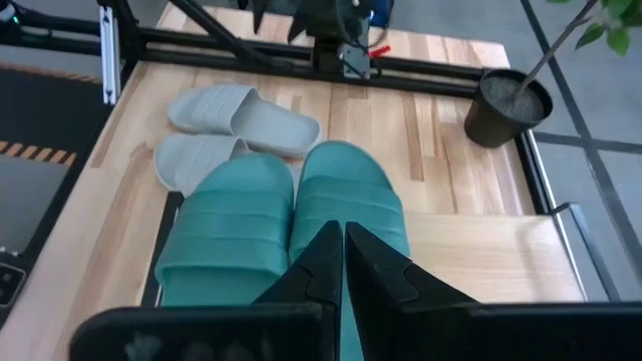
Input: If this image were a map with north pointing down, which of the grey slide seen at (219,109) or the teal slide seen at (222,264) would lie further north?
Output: the teal slide
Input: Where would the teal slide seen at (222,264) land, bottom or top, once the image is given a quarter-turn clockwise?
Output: top
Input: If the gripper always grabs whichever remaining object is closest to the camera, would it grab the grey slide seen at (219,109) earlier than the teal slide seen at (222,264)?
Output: no
